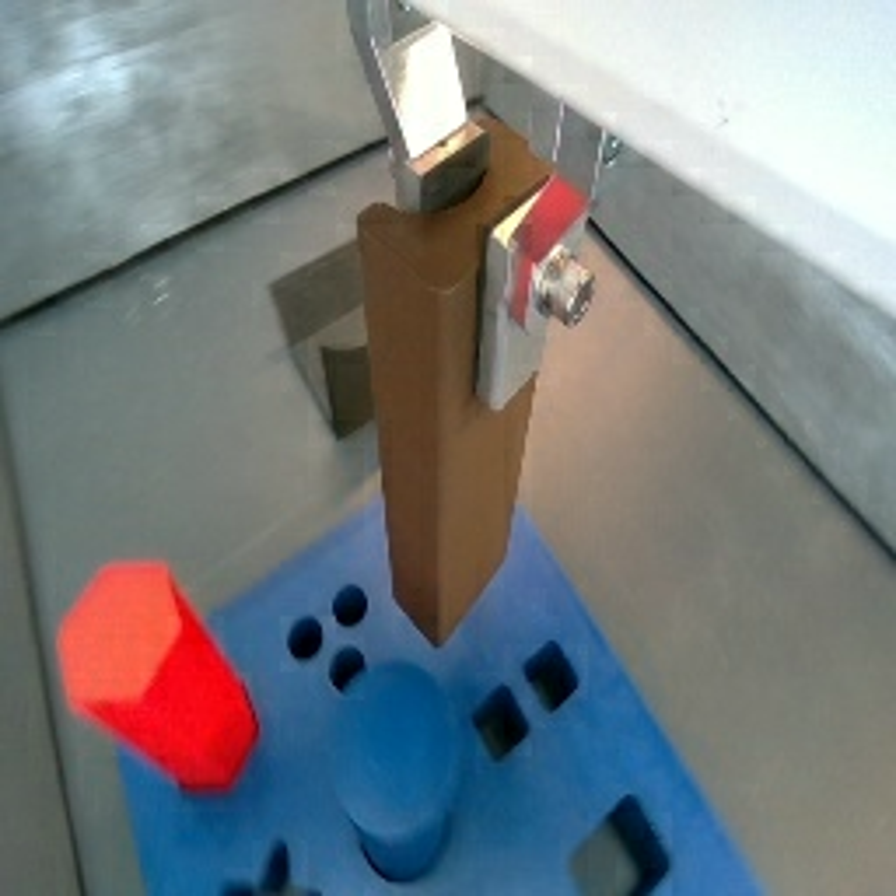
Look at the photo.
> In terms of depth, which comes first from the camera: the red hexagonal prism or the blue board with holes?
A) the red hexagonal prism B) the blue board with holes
A)
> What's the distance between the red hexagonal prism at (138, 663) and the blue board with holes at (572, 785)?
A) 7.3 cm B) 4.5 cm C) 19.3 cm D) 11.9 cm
C)
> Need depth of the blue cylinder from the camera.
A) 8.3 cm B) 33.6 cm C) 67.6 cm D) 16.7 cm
D)
